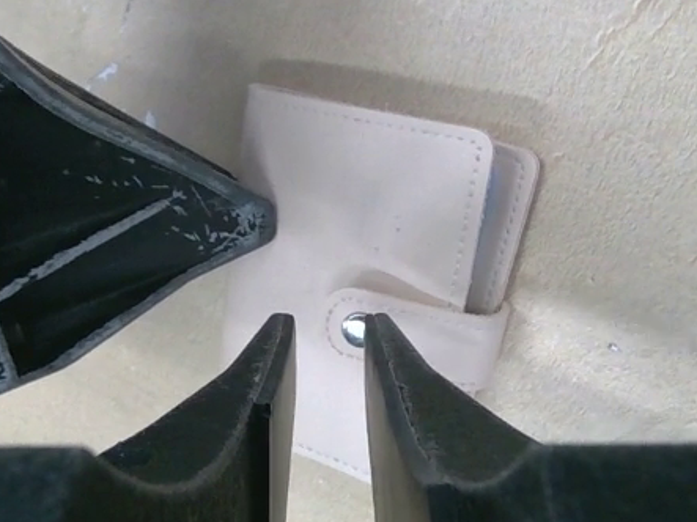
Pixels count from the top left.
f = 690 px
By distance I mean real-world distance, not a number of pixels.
* **pixel (250,198) / pixel (51,60) distance:** 10 centimeters.
* **pixel (131,91) / pixel (625,123) distance:** 15 centimeters.
* **pixel (590,302) / pixel (375,239) distance:** 6 centimeters.
* **pixel (250,198) depth estimate:** 18 centimeters.
* **camera proximity pixel (590,302) vs pixel (671,477):** Pixel (671,477).
* **pixel (51,60) or pixel (375,239) in front:** Pixel (375,239).
* **camera-to-pixel (625,123) distance:** 16 centimeters.
